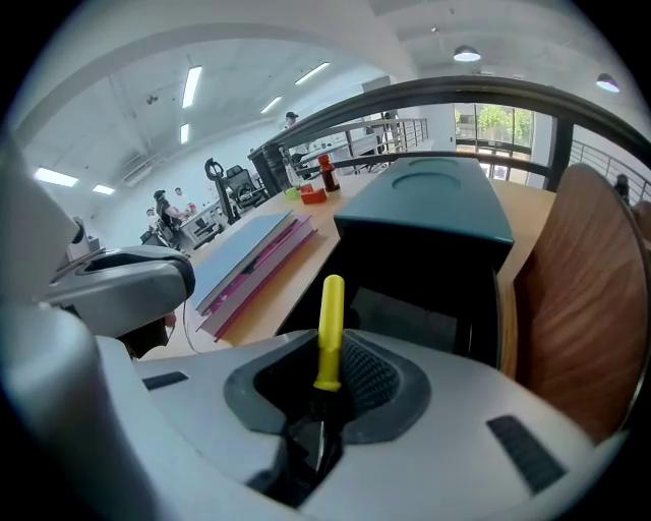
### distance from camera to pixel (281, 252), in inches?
Roughly 9.1 in.

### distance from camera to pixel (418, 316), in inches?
Roughly 5.1 in.

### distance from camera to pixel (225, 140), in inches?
Roughly 156.4 in.

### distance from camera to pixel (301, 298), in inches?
Roughly 4.4 in.

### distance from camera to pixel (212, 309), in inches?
Roughly 6.3 in.

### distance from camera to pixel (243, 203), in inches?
Roughly 100.9 in.

